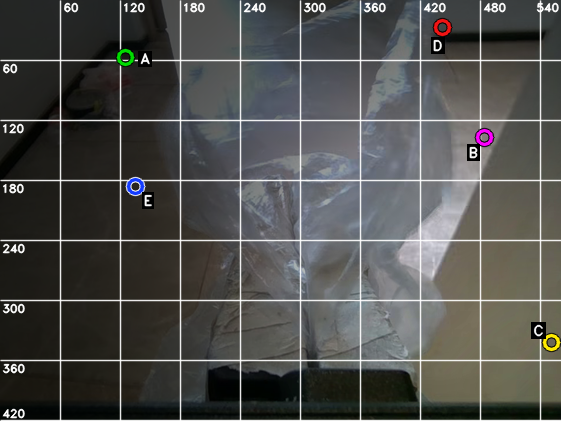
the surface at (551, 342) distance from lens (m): 0.20
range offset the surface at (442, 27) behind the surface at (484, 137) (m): 0.48
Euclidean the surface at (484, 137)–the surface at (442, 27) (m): 0.76
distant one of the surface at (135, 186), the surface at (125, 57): surface at (125, 57)
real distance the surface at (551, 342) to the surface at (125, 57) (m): 2.02
